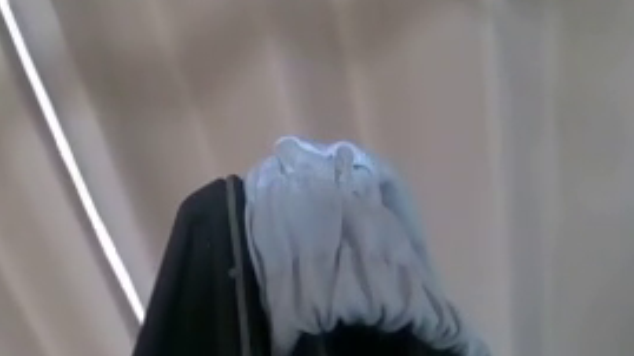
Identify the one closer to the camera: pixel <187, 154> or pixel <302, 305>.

Pixel <302, 305>.

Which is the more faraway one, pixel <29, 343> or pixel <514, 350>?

Pixel <514, 350>.

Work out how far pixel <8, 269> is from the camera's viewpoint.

About 0.740 metres.

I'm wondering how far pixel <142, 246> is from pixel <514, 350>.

About 0.480 metres.

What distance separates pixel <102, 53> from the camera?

About 0.623 metres.

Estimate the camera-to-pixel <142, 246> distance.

About 0.716 metres.

